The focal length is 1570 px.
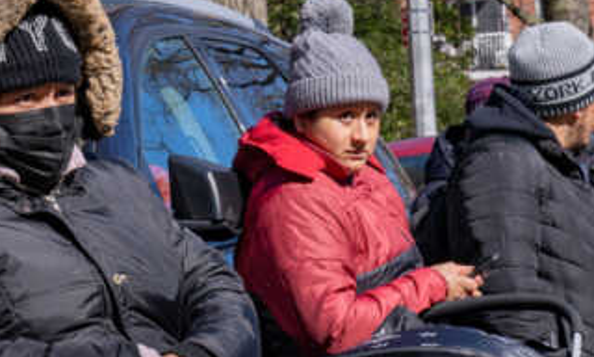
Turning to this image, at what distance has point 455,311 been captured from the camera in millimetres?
3981

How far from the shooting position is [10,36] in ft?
9.79

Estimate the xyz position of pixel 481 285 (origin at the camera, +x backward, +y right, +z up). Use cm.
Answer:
(-445, 53, -30)

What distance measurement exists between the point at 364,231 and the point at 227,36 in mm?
1781

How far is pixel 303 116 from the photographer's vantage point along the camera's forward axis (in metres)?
4.12

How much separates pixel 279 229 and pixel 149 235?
756 mm

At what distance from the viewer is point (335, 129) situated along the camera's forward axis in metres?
4.07

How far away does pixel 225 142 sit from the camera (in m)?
5.17

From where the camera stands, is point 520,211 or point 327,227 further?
point 520,211

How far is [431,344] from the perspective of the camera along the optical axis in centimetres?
324

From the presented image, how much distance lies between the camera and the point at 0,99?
298 cm

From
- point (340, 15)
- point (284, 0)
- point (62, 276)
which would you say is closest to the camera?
point (62, 276)

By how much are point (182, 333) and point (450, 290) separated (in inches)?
41.2

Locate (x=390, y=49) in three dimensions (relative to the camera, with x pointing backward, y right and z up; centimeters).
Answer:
(-2315, 138, 190)

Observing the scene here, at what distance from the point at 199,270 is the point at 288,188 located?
74cm

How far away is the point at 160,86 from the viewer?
484cm

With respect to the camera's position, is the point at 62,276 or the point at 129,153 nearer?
the point at 62,276

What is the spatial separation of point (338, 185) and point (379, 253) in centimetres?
21

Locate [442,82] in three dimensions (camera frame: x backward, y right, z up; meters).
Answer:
(-24.72, 2.29, 1.51)

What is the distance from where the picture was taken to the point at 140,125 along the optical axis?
457 centimetres

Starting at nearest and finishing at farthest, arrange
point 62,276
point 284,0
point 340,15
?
point 62,276 → point 340,15 → point 284,0

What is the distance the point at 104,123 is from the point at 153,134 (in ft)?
4.52

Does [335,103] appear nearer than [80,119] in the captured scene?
No
